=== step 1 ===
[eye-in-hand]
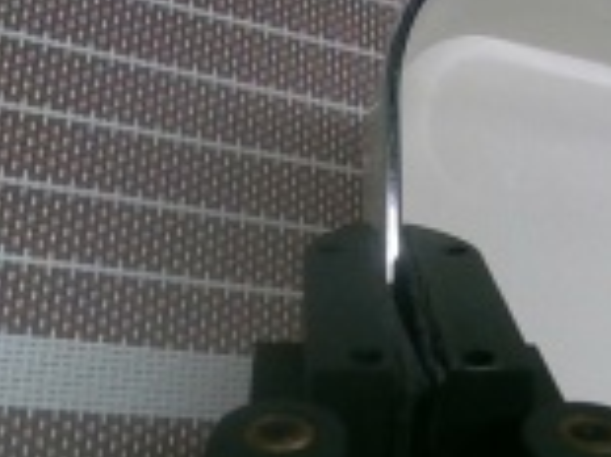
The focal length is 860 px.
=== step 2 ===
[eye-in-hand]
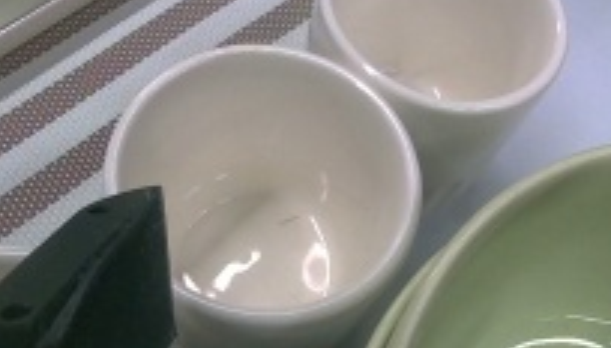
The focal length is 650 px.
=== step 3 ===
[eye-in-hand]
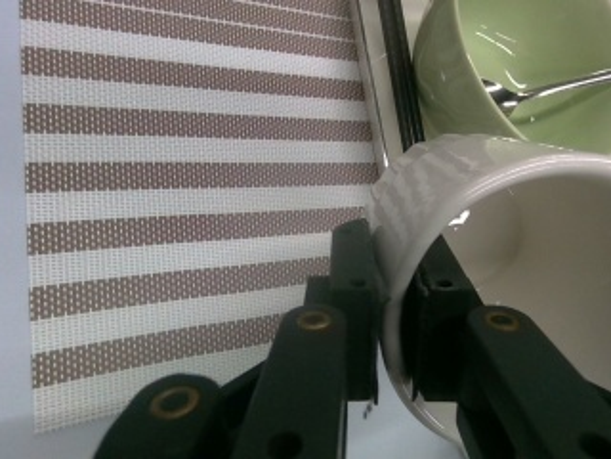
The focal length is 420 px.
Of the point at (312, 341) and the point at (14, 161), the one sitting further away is the point at (14, 161).
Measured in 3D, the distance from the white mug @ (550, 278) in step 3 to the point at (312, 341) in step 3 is 13 cm.
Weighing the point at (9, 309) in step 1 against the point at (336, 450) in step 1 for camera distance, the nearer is the point at (336, 450) in step 1.
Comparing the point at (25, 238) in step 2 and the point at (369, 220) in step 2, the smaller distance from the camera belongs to the point at (369, 220) in step 2.
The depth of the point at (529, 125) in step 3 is 24 cm.
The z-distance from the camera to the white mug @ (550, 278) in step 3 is 15 cm.
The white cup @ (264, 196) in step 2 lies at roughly 19 cm from the camera.
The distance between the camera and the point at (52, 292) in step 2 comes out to 7 cm.
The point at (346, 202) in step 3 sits 20 cm from the camera.
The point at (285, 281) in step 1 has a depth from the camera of 16 cm.
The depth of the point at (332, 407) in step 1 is 8 cm.
